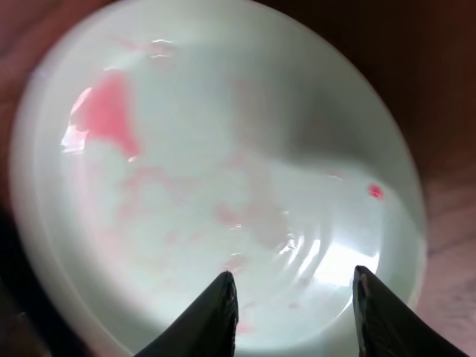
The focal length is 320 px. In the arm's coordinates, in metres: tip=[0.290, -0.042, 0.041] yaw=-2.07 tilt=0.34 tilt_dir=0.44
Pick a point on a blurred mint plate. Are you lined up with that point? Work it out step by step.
Blurred mint plate: pixel (220, 169)
Going straight down, the gripper lands at: (318, 229)
Error right in the picture ≈ -0.046 m
Error up in the picture ≈ 0.026 m
Picture right, in the arm's axes = (cos(yaw), sin(yaw)) = (cos(-2.07), sin(-2.07)) = (-0.479, -0.878)
Picture up, in the arm's axes = (-sin(yaw), cos(yaw)) = (0.878, -0.479)
Move = error right · picture right + error up · picture up = -0.046 · (-0.479, -0.878) + 0.026 · (0.878, -0.479) = (0.045, 0.028) m
Target = tip + move = (0.290, -0.042) + (0.045, 0.028) = (0.335, -0.014) m
Length of the move = √(0.045² + 0.028²) = 0.053 m
Lined up (within 0.02 m)? 0.053 ≥ 0.02, so no
